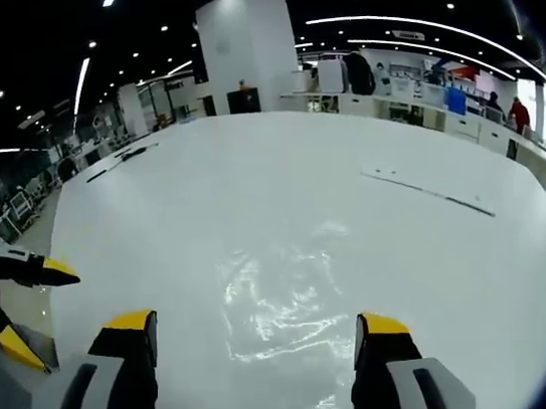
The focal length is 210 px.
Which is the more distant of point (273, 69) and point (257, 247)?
Point (273, 69) sits farther back.
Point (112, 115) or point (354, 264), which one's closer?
Point (354, 264) is nearer the lens.
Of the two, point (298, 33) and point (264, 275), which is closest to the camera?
It looks like point (264, 275) is nearer.
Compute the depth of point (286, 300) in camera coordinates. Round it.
Approximately 19 centimetres.
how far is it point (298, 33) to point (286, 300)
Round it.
Roughly 649 centimetres.
